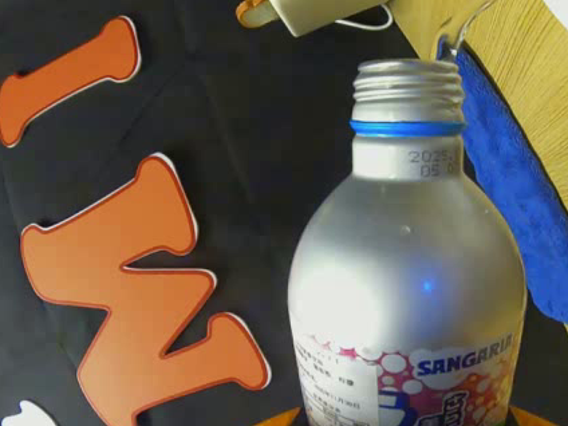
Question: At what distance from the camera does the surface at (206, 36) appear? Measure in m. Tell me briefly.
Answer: Seen from the camera, the surface at (206, 36) lies at a depth of 0.623 m.

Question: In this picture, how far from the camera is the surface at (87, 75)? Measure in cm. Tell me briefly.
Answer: The distance from the camera to the surface at (87, 75) is 64.0 cm.

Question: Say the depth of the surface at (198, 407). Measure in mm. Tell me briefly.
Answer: Looking through the camera, the surface at (198, 407) is about 521 mm away.

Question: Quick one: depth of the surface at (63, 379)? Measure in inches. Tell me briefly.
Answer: Seen from the camera, the surface at (63, 379) lies at a depth of 23.1 in.

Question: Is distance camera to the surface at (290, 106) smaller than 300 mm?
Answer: nope

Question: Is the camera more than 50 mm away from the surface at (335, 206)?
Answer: yep

